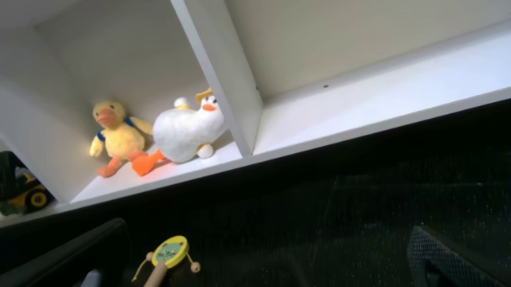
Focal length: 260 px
How far should you strafe to line up with the rattle in inches? Answer in a sentence.
Answer: My estimate is 4.5 in left.
Checking: how far is the rattle from my camera right now in inches? Tell me briefly.
Answer: Approximately 13.3 in.
For pointing straight at the rattle, is the needed shift up or down in the camera frame? Answer in a sentence.
Answer: Go down.
